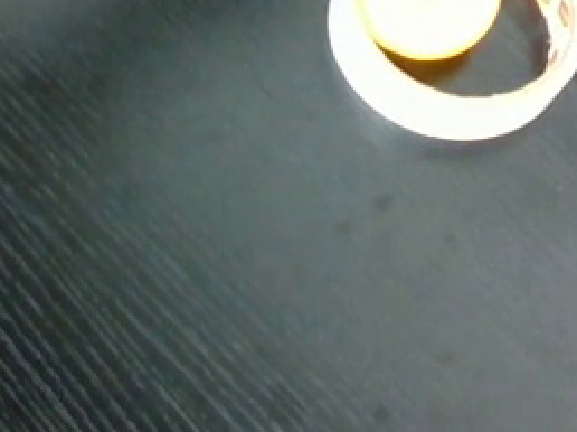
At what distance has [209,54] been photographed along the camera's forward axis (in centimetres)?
50.1

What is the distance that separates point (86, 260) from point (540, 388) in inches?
6.31

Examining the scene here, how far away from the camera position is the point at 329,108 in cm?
50.3

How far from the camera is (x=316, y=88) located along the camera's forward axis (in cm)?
50.5

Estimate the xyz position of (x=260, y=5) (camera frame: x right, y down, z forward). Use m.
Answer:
(-0.011, -0.079, 0.515)

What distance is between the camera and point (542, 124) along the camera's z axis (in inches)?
20.40

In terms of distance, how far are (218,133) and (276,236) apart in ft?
0.145

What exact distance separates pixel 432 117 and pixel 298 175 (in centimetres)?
5.4

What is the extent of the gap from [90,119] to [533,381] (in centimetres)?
17.8

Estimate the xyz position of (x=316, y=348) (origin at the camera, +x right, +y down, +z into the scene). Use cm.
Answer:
(0.9, 4.5, 46.3)

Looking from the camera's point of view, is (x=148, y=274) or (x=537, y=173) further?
(x=537, y=173)

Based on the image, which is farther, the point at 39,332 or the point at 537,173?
the point at 537,173

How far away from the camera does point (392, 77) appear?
0.494m

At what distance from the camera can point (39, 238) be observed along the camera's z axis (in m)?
0.458

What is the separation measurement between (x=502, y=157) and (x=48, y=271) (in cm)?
17.2

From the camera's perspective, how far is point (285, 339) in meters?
0.462

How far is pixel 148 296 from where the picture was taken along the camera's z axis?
1.502 ft

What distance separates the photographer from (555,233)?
50.0 cm

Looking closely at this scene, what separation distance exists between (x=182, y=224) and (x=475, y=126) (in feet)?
0.374

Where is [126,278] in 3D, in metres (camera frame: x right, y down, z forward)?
(-0.055, 0.021, 0.459)
